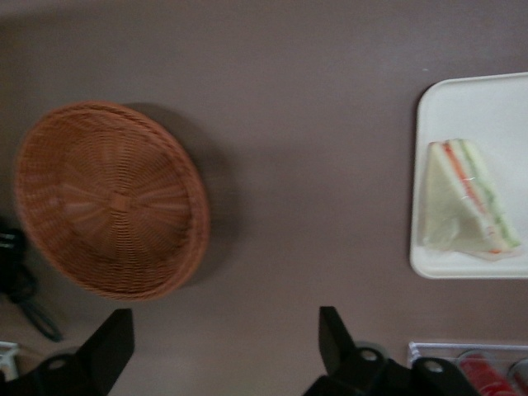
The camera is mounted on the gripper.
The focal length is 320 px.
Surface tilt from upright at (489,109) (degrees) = 90
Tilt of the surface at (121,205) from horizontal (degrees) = 2
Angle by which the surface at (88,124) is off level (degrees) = 54
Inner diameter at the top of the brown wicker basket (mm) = 275
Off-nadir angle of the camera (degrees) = 19
